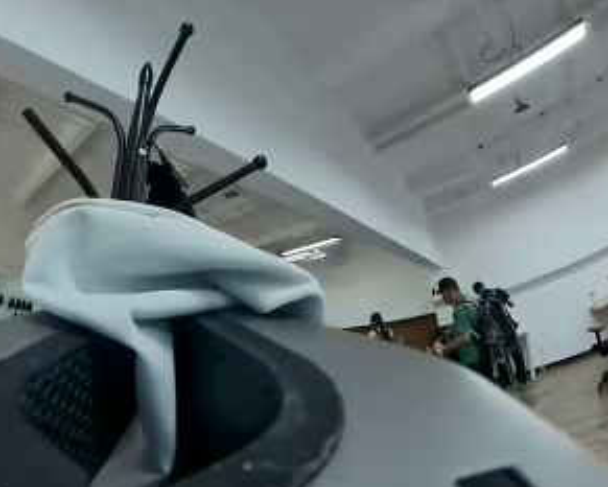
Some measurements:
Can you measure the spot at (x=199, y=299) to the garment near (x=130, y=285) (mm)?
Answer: 22mm
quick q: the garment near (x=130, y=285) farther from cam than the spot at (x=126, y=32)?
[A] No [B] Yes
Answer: [A]
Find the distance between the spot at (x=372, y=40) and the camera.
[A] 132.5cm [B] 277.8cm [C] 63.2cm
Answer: [B]
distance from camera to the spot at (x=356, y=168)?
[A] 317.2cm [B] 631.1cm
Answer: [A]
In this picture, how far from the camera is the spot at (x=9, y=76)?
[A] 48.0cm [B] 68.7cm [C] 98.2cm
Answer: [B]
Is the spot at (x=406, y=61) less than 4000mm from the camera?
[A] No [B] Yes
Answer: [B]
